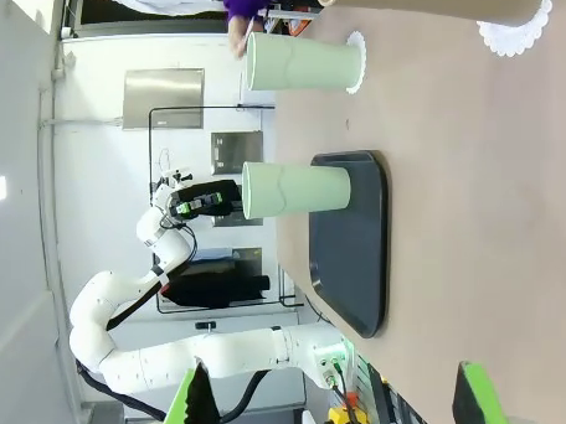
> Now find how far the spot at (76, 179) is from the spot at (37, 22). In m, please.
Roughly 1.600 m in a straight line.
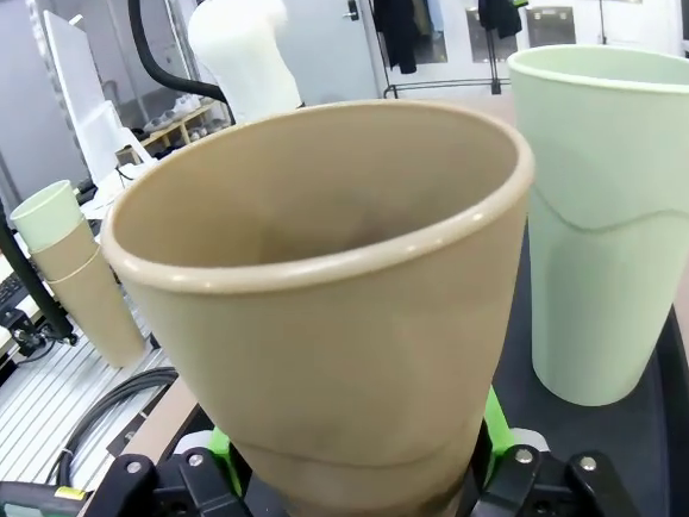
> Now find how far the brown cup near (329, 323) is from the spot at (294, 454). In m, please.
Roughly 0.038 m in a straight line.
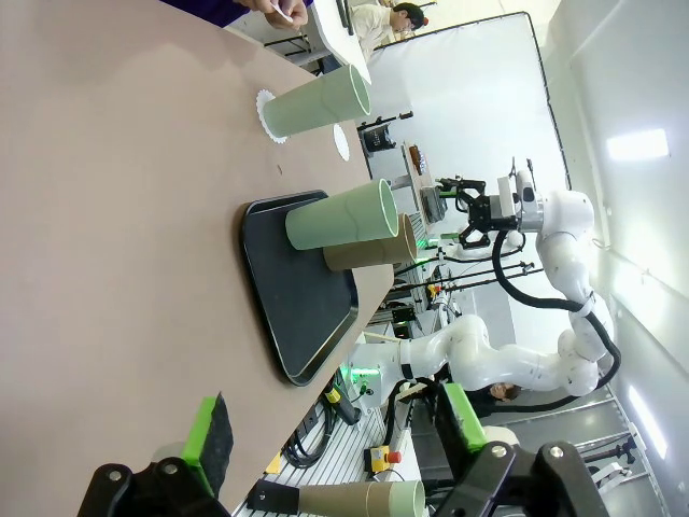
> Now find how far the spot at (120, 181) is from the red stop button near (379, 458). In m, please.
Roughly 1.037 m in a straight line.
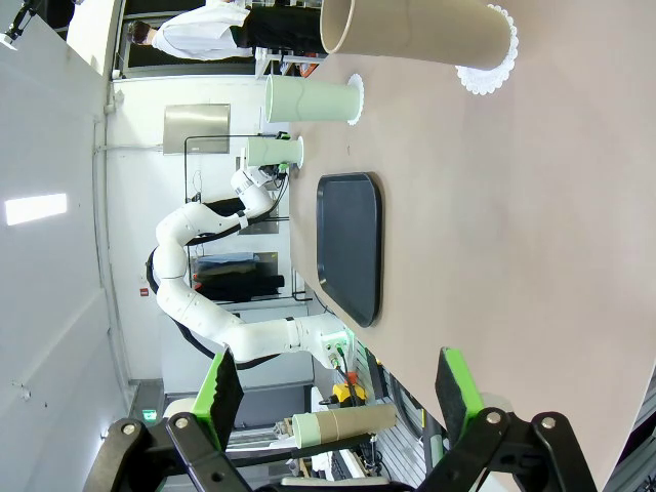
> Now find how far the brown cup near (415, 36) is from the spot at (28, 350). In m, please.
Roughly 2.903 m in a straight line.
